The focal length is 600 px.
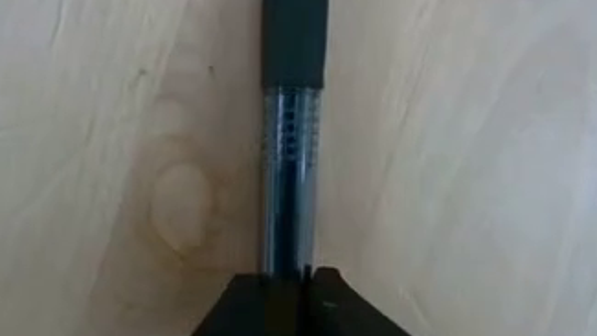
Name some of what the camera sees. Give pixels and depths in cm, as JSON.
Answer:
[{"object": "black pen", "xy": [289, 100], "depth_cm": 9.8}]

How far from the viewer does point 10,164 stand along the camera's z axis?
8.7 cm

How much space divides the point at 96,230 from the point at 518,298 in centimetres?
8.1

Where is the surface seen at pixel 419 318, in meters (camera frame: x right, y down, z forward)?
(0.022, 0.028, 0.113)

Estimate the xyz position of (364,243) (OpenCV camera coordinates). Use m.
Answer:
(0.011, 0.013, 0.108)

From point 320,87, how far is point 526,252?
0.053 m

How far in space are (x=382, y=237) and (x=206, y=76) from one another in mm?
42

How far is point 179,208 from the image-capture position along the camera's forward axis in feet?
0.315

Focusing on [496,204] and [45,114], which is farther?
[496,204]

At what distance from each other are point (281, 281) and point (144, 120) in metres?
0.035

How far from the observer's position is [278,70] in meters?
0.097

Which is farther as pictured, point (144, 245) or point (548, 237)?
point (548, 237)

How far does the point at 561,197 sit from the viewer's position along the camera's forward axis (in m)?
0.121

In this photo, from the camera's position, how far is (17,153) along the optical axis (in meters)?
0.087

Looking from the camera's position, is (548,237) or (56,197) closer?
(56,197)

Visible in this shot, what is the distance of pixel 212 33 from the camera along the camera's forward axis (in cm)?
9.6

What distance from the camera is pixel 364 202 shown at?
0.107 m

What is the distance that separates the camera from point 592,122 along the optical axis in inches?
4.81
